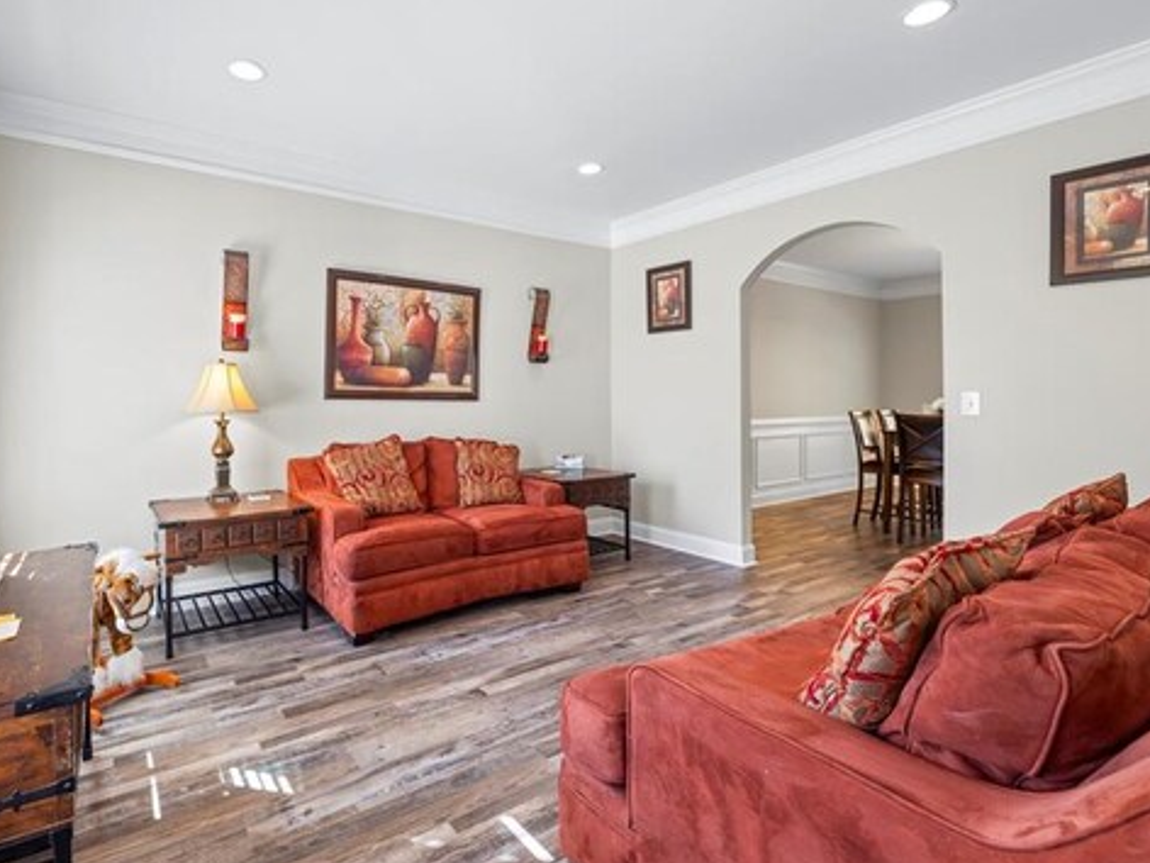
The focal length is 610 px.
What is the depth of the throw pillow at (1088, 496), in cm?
163.3
